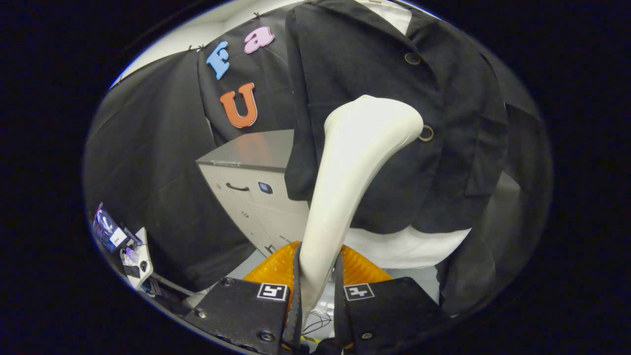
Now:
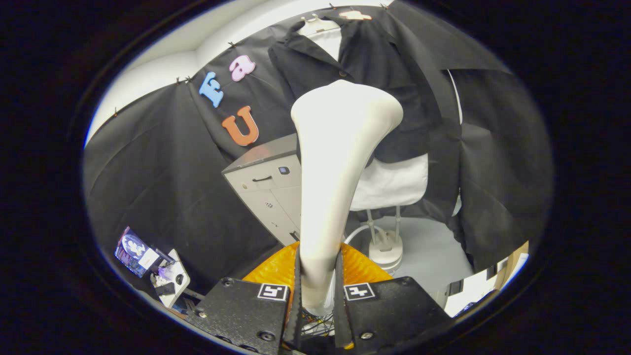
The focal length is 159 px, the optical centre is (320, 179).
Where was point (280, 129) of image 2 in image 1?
[282, 118]
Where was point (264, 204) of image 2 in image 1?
[239, 212]
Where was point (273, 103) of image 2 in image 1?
[282, 84]
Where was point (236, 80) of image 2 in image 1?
[247, 52]
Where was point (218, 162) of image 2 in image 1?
[203, 142]
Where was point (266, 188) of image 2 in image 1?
[243, 198]
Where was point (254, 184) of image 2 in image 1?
[228, 189]
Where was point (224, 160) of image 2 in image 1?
[213, 140]
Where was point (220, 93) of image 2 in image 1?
[225, 65]
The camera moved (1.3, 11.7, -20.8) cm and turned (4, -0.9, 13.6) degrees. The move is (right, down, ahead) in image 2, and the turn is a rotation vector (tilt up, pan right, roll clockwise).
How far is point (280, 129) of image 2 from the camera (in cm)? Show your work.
In image 1: (282, 118)
Lens distortion: too large to triangulate
Depth ≈ 98.1 cm
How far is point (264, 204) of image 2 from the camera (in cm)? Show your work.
In image 1: (239, 212)
Lens distortion: too large to triangulate
Depth ≈ 79.0 cm
